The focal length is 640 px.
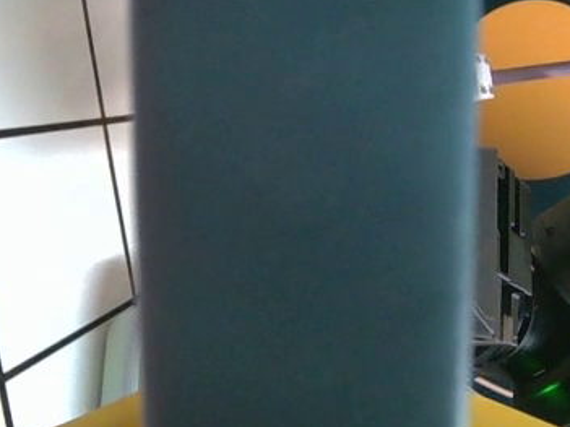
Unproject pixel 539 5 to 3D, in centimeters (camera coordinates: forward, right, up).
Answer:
(60.3, 24.8, 20.2)

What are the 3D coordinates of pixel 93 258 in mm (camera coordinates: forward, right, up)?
(332, -98, -23)

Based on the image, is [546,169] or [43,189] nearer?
[43,189]

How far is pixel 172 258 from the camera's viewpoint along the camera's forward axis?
0.049 metres

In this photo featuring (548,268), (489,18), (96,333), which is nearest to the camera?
(548,268)

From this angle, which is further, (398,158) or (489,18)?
(489,18)

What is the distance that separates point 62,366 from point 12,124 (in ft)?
0.374

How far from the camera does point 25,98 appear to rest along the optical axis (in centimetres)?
29.3

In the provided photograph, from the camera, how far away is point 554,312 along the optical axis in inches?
11.47

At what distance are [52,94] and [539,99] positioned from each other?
0.482m

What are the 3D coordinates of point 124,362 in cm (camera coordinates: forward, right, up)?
(33.5, -8.2, -7.5)

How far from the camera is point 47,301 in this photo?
300 mm

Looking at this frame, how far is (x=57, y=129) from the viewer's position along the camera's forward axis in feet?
1.027

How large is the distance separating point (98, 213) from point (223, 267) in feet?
0.994

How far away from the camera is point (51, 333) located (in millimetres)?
301

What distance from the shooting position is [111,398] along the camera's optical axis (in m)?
0.328

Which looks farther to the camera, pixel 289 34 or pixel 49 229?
pixel 49 229

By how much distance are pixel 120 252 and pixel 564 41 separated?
475 mm

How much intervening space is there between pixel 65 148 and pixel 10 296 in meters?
0.078

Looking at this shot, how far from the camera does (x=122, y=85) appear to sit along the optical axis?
36.4 cm

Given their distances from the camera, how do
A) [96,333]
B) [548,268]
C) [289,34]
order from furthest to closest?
[96,333] > [548,268] > [289,34]

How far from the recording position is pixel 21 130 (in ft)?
0.951
